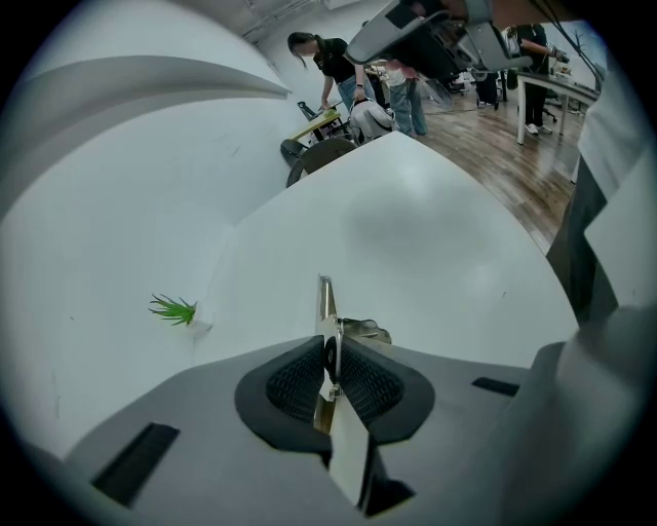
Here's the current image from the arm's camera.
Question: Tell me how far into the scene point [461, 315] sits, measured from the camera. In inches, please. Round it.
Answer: roughly 4 inches

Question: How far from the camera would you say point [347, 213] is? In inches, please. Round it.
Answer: roughly 10 inches

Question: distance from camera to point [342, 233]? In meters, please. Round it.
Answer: roughly 0.23 meters

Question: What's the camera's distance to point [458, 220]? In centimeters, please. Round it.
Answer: roughly 14 centimeters

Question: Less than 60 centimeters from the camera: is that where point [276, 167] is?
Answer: no

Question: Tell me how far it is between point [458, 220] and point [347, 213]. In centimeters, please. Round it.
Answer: roughly 16 centimeters

